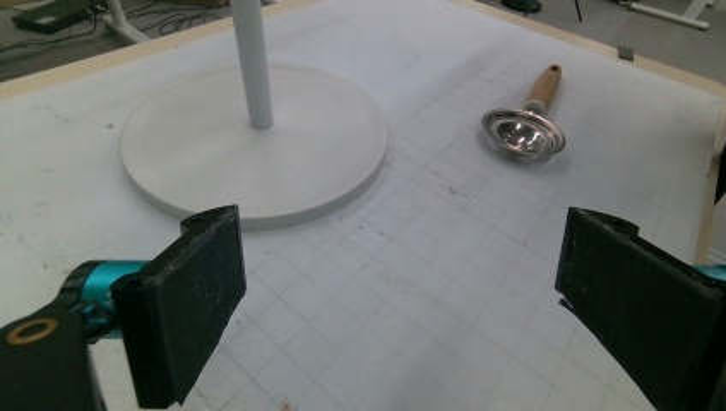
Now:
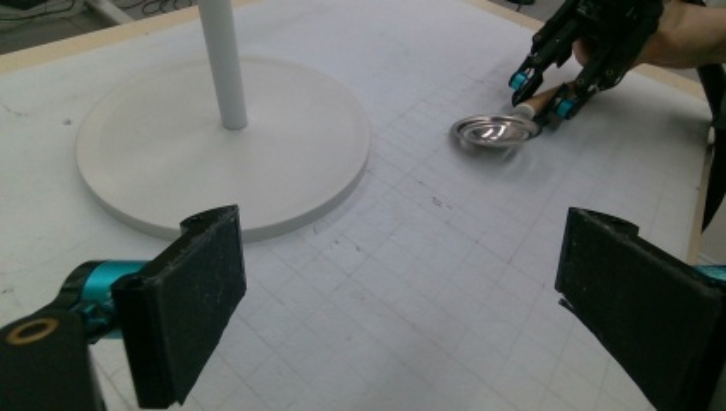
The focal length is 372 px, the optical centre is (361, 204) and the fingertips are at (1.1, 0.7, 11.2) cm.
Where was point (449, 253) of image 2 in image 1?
[467, 236]
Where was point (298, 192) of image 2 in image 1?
[323, 183]
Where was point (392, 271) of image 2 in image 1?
[414, 252]
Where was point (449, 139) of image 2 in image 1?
[462, 134]
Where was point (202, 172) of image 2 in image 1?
[234, 166]
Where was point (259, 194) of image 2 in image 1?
[286, 185]
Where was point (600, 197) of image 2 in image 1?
[610, 185]
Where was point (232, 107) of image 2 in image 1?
[260, 108]
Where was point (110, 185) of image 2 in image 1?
[153, 180]
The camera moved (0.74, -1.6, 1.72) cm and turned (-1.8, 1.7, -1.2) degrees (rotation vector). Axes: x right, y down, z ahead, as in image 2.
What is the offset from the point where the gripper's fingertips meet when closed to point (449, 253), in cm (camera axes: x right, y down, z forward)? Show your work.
Same point in image 1: (467, 236)
Lens distortion: small
With the camera's turn undone = (467, 236) rotated by (1.8, -1.7, 1.2) degrees = (454, 226)
Parallax in y = 226 - 253 = -27 px
Pixels from centre = 226 - 204 = 22 px
Depth = (focal length * move down - pixels from centre * move ahead) / parallax = (372 * (-1.6) - 22 * 1.72) / (-27) = (-595.2 - 37.84) / (-27) = -633.04 / (-27) = 23.4 cm
Right of the camera = (x - centre x) * depth / focal length = (449 - 361) * 23.4 / 372 = 5.5 cm
Down from the camera = (y - centre y) * depth / focal length = (253 - 204) * 23.4 / 372 = 3.1 cm
Offset = (right, down, depth) - fingertips = (5.5, 3.1, 23.4) - (1.1, 0.7, 11.2) = (4.4, 2.4, 12.2) cm
Is that point where the fingertips would close? no
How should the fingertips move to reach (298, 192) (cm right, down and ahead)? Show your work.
Same point in image 1: (323, 183)
Lens distortion: small
With the camera's turn undone = (323, 183) rotated by (1.8, -1.7, 1.2) degrees = (312, 170)
Parallax in y = 170 - 192 = -22 px
Pixels from centre = 170 - 204 = -34 px
Depth = (focal length * move down - pixels from centre * move ahead) / parallax = (372 * (-1.6) - (-34) * 1.72) / (-22) = (-595.2 - (-58.48)) / (-22) = -536.72 / (-22) = 24.4 cm
Right of the camera = (x - centre x) * depth / focal length = (298 - 361) * 24.4 / 372 = -4.1 cm
Down from the camera = (y - centre y) * depth / focal length = (192 - 204) * 24.4 / 372 = -0.8 cm
Offset = (right, down, depth) - fingertips = (-4.1, -0.8, 24.4) - (1.1, 0.7, 11.2) = (-5.2, -1.5, 13.2) cm
Is that point where the fingertips would close? no
